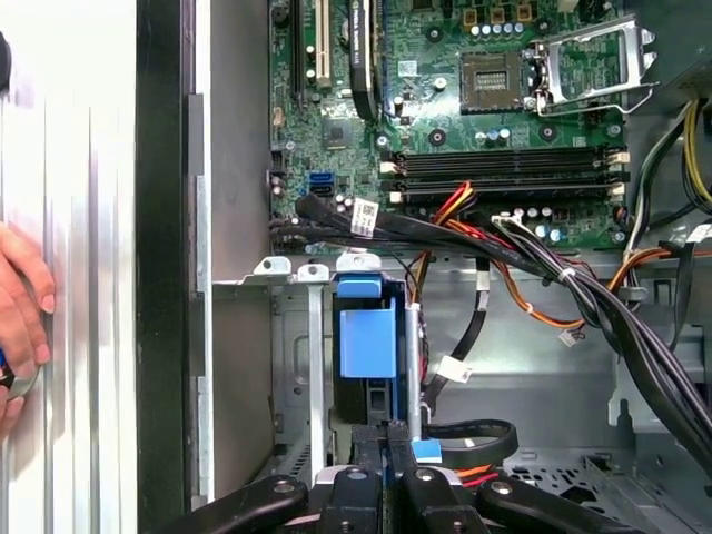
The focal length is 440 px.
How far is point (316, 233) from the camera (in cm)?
26.2
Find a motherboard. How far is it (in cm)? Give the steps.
Pixel: (406, 99)
Endpoints: (270, 125), (623, 125)
Apparent size = 623 - 270 = 353 px
True size ≈ 24.2 cm
Distance from the camera = focal length × true size / apparent size = 440 × 24.2 / 353 = 30.2 cm
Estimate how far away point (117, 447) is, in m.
0.346
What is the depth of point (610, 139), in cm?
29.5
